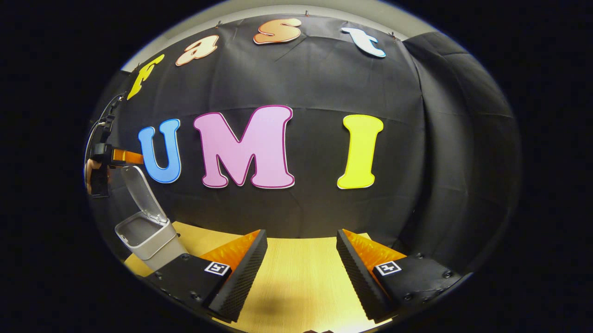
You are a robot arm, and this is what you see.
Find the depth of the spot at pixel column 230, row 184.
[A] 5 inches
[B] 42 inches
[C] 10 inches
[D] 20 inches
=> D
Find the depth of the desk near column 300, row 278.
[A] 16 inches
[B] 28 inches
=> A
Find the depth of the spot at pixel column 386, row 202.
[A] 83 inches
[B] 12 inches
[C] 23 inches
[D] 44 inches
=> C
Find the depth of the spot at pixel column 260, row 99.
[A] 17 inches
[B] 35 inches
=> A
Find the depth of the spot at pixel column 348, row 133.
[A] 19 inches
[B] 13 inches
=> A
Find the depth of the spot at pixel column 306, row 209.
[A] 32 inches
[B] 11 inches
[C] 16 inches
[D] 23 inches
=> D
From where this photo was taken, how far away is the spot at pixel column 411, row 207?
[A] 48 inches
[B] 24 inches
=> B
